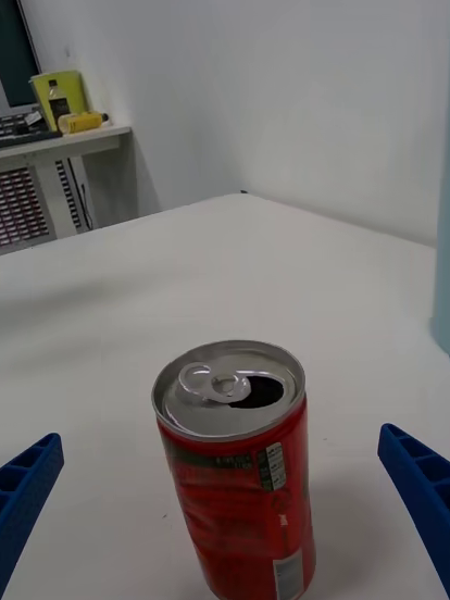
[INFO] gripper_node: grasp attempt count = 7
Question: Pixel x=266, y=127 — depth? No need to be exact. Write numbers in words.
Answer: seventy-three centimetres

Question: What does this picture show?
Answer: An opened red drink can stands on a white table between two blue gripper fingers, with a cluttered desk in the background.

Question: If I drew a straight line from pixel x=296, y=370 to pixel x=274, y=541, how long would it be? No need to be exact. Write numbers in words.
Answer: six centimetres

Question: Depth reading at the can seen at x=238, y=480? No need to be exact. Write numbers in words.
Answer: thirteen centimetres

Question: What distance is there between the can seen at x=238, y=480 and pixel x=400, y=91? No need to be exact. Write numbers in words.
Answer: forty-nine centimetres

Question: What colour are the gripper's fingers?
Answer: Dark blue.

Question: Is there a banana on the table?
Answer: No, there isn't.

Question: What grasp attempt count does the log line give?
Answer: The log gives a grasp attempt count of 7.

